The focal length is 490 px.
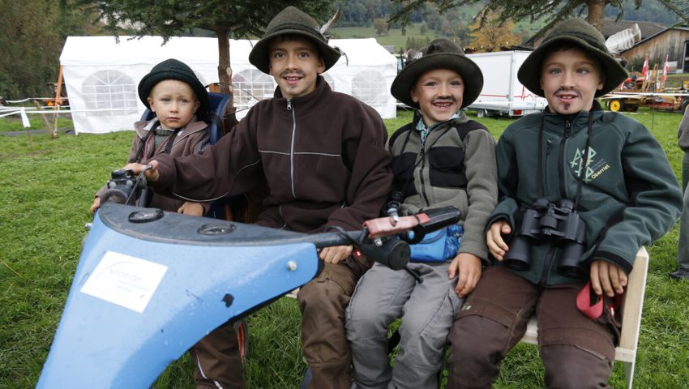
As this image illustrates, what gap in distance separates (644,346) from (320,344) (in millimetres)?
2329

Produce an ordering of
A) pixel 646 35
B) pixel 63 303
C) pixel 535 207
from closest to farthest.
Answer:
pixel 535 207, pixel 63 303, pixel 646 35

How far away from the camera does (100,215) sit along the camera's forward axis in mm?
1682

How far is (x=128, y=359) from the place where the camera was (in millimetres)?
1224

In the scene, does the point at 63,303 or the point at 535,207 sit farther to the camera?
the point at 63,303

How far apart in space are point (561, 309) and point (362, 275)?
0.91 m

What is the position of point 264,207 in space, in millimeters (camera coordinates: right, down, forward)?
(-497, 78, 3045)

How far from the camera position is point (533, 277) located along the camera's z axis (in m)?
2.18

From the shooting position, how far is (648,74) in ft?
90.3

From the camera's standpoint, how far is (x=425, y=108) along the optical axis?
2721mm

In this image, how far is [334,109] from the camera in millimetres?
2705

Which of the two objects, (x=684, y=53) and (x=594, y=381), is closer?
(x=594, y=381)

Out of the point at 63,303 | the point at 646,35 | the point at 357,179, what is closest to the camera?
the point at 357,179

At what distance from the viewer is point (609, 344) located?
1.87m

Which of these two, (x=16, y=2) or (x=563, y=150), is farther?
(x=16, y=2)

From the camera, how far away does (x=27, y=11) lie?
100.0ft

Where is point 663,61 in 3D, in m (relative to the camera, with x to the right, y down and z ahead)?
(31.92, -13.34, 49.00)

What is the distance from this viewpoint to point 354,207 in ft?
8.10

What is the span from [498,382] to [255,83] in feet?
48.1

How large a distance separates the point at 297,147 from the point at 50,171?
7.88m

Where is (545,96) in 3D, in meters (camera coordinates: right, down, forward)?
(1.04, -0.51, 2.52)

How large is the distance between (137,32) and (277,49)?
124 inches

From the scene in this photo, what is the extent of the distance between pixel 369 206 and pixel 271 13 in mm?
2530
